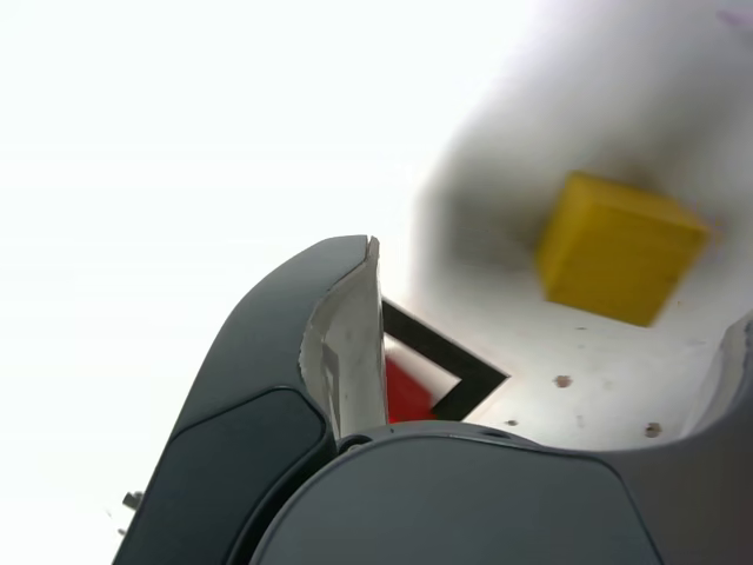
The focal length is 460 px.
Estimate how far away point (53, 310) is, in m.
0.274
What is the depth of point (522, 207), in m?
0.195
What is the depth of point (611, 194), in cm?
16.4
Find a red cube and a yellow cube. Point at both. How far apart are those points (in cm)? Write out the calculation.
Red cube: at (404, 394), depth ≈ 23.5 cm
Yellow cube: at (619, 247), depth ≈ 15.6 cm
Difference in the image plane ≈ 9.7 cm
Depth difference = 23.5 - 15.6 = 7.9 cm
Total distance = sqrt(difference in the image plane^2 + depth difference^2) = sqrt(9.7^2 + 7.9^2) = 12.5 cm
